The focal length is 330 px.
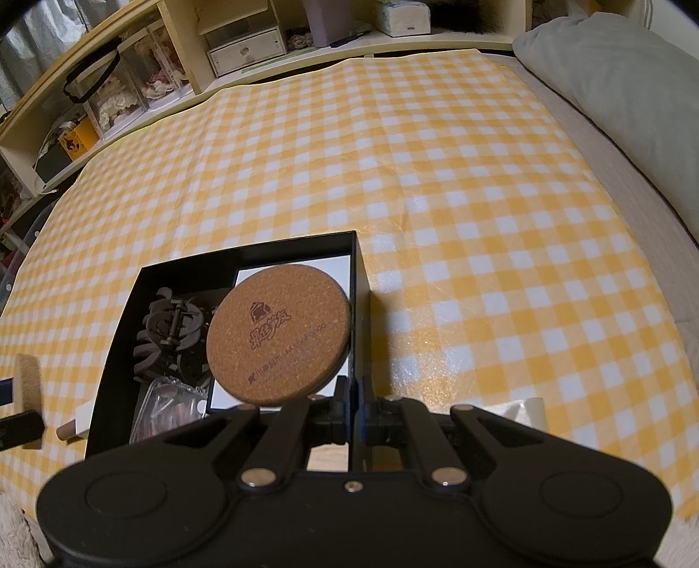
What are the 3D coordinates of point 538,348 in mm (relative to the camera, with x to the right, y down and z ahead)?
(131, 33, 206)

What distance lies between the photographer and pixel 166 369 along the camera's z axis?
210 mm

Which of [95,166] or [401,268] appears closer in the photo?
[401,268]

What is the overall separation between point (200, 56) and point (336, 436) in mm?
762

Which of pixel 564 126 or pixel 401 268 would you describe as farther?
pixel 564 126

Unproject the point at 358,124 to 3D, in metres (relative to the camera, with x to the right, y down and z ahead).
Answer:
(0.003, -0.231, 0.376)

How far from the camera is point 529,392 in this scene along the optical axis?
0.627 feet

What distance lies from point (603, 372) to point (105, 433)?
0.372 m

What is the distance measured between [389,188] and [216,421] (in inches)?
11.21

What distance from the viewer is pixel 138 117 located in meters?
0.571

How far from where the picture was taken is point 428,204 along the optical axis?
29.3cm

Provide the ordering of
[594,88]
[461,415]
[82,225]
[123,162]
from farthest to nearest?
[123,162] → [82,225] → [594,88] → [461,415]

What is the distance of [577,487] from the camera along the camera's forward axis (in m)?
0.044

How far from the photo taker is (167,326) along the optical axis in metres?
0.217

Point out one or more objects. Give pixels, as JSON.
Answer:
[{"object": "wooden peg", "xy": [73, 422]}, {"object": "clear plastic case", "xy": [168, 406]}]

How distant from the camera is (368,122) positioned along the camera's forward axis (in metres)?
0.374

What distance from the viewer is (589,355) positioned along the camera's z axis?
19.4 cm

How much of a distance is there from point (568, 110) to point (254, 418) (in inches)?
21.63
